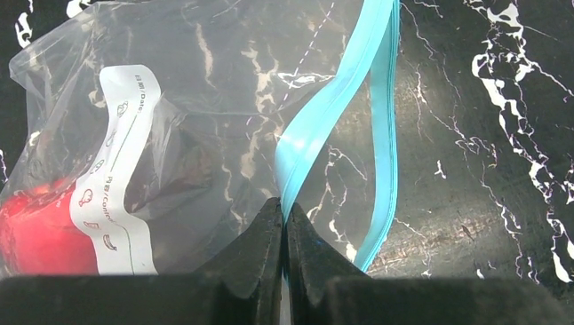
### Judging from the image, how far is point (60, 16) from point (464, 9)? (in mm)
348

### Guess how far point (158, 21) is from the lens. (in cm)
32.6

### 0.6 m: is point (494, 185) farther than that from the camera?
No

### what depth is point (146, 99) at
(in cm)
31.8

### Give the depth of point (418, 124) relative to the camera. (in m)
0.322

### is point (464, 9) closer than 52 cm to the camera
Yes

